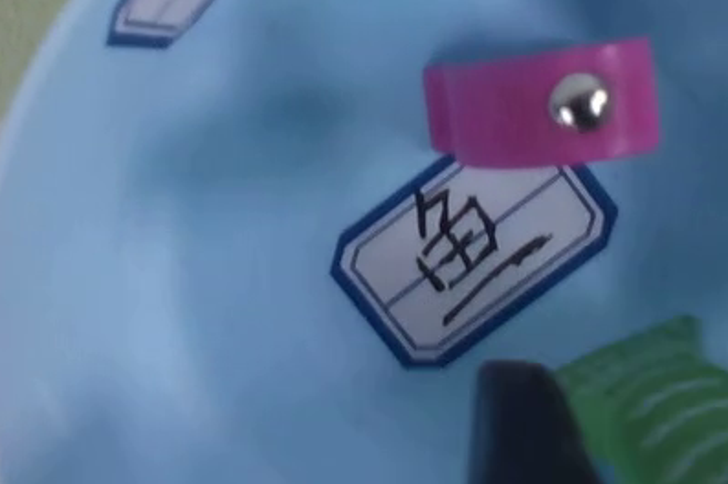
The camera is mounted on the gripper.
Distance from camera: which is greater, the pink token or the light blue bowl? -> It's the light blue bowl.
So how far away from us is the handwritten label in this picture in inches? A rough figure will do. -> The handwritten label sits about 6 inches away.
Estimate the true distance between the handwritten label at (470, 257) and the pink token at (541, 99). (Unit: inches) A rough figure will do. -> Somewhere around 2 inches.
